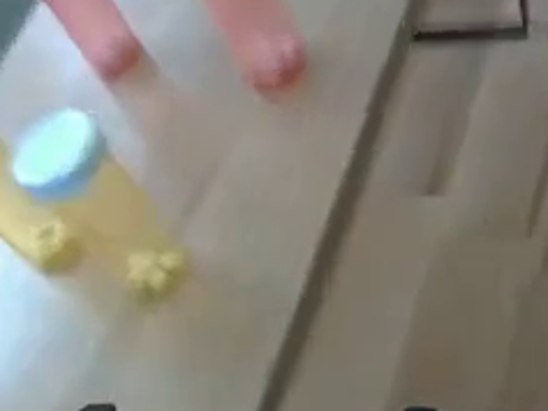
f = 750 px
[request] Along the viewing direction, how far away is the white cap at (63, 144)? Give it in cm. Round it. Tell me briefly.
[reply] The camera is 20 centimetres from the white cap at (63, 144).
